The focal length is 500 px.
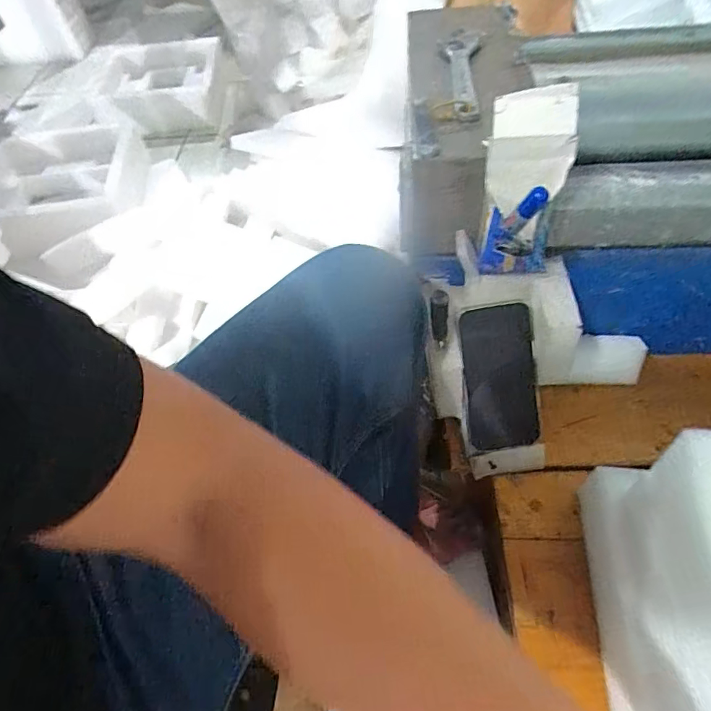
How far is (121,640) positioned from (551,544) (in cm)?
41.1

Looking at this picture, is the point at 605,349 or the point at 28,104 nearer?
the point at 605,349

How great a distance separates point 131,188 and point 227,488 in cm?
163.8

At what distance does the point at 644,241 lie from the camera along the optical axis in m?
0.505

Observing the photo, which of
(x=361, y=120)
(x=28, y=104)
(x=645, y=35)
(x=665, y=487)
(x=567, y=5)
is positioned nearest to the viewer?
(x=665, y=487)

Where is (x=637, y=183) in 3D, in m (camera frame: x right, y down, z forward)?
(0.270, -0.165, 0.474)

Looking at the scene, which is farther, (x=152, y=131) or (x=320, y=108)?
(x=152, y=131)

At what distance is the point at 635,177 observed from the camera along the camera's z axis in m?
0.478

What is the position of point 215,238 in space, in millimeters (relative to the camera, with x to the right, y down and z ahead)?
(-336, -279, 1188)

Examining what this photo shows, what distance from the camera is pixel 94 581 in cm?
33.8

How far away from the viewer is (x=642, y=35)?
24.83 inches

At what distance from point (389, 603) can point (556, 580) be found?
1.154ft

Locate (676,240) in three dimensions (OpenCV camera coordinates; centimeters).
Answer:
(32.5, -11.7, 50.0)

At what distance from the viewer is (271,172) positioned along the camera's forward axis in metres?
1.400

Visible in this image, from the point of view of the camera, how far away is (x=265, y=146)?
54.43 inches

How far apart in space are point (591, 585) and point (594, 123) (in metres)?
0.456

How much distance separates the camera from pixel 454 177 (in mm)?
460

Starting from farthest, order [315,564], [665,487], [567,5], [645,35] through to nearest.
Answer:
[567,5] → [645,35] → [665,487] → [315,564]

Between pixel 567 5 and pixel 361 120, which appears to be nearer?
pixel 567 5

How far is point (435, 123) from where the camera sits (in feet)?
1.554

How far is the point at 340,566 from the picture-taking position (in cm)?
22.6

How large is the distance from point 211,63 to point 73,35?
82.9cm

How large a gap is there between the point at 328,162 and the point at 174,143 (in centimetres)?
69.5
